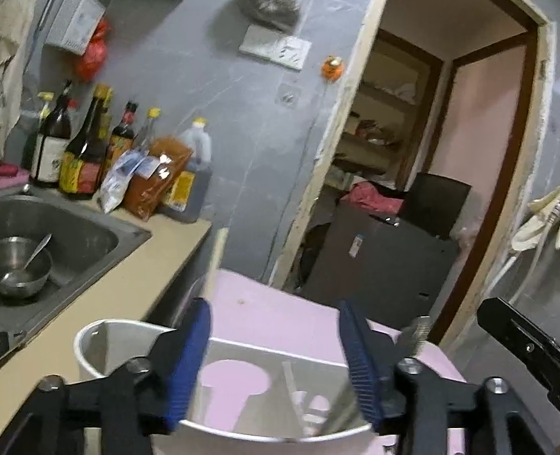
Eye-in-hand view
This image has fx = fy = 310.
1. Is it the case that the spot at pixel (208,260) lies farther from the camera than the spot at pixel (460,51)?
No
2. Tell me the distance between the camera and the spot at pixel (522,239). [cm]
About 79.1 cm
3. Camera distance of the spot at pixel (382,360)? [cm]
About 8.2 cm
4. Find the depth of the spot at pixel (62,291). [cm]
About 31.5 cm
